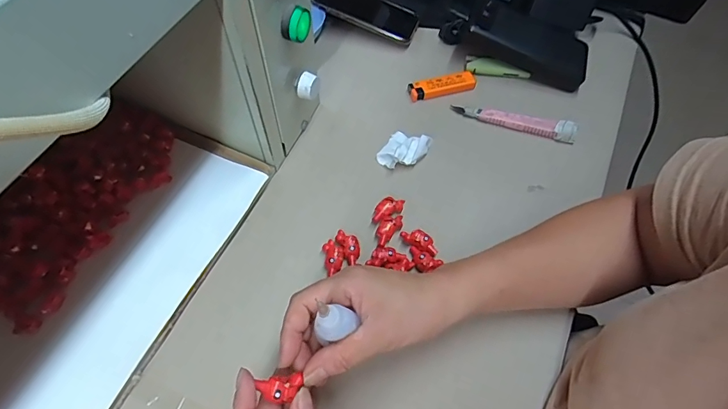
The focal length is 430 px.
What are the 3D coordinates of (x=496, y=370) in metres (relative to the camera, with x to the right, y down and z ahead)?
(0.112, 0.141, 0.360)

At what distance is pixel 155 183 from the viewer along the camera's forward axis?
42.4cm

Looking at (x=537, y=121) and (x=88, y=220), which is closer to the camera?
(x=88, y=220)

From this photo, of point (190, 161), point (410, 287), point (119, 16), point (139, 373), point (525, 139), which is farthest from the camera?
point (525, 139)

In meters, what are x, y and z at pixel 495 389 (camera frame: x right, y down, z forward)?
(0.110, 0.155, 0.357)

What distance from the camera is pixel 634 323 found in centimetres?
26.9

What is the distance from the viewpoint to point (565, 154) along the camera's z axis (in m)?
0.482

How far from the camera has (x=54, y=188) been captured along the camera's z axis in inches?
15.56

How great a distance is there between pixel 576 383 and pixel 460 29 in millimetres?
430

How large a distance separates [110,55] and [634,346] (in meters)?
0.342

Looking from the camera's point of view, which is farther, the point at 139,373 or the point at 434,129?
the point at 434,129

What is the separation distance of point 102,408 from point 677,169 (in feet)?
1.599

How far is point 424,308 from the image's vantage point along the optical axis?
305 mm

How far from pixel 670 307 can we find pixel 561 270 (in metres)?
0.099

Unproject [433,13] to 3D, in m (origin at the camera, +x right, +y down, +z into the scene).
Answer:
(0.095, -0.262, 0.582)

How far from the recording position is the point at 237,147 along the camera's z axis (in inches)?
17.76

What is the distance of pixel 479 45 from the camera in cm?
52.0

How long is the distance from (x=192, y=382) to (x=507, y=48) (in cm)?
48.5

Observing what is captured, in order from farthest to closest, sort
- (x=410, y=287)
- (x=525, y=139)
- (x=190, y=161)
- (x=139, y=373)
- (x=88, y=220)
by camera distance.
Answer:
(x=525, y=139)
(x=190, y=161)
(x=88, y=220)
(x=139, y=373)
(x=410, y=287)

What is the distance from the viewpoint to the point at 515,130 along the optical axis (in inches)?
19.43

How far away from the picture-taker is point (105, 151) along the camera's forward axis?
425 millimetres

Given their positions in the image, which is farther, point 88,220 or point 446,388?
point 88,220

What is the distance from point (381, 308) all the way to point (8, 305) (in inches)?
12.47
